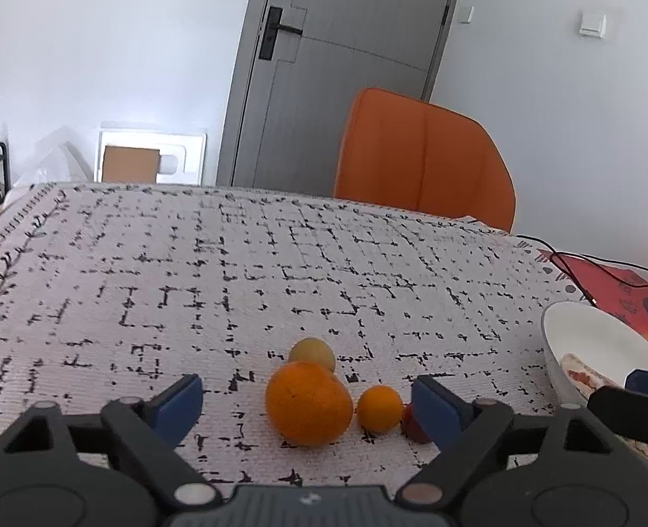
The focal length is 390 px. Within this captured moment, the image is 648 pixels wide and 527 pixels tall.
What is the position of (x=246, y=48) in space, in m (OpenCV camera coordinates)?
(-0.303, -0.870, 1.366)

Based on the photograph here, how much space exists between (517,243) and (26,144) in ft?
5.95

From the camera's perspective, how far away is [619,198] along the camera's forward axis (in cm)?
79.3

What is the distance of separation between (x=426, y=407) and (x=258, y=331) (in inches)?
5.33

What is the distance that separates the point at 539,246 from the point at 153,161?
143.6cm

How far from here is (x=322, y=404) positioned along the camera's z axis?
0.16 metres

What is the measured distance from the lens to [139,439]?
0.231 ft

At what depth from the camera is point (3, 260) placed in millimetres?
226

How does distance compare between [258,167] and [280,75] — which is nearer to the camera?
[280,75]

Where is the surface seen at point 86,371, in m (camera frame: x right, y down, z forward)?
(-0.124, 0.055, 0.169)

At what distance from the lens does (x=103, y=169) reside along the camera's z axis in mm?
1391

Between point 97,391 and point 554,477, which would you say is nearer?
point 554,477

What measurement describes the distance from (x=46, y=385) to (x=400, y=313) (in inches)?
9.62

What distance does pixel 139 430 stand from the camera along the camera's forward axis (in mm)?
74

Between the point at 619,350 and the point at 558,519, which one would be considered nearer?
the point at 558,519

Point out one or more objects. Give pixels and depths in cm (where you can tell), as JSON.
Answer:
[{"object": "yellowish round fruit", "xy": [312, 353]}, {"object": "small orange fruit", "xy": [379, 408], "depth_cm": 18.5}, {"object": "small red fruit", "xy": [412, 426]}, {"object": "grey door", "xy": [339, 45], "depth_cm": 145.7}, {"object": "orange chair", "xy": [423, 155], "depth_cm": 80.2}]

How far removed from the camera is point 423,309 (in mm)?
305

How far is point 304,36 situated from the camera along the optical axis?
1403mm
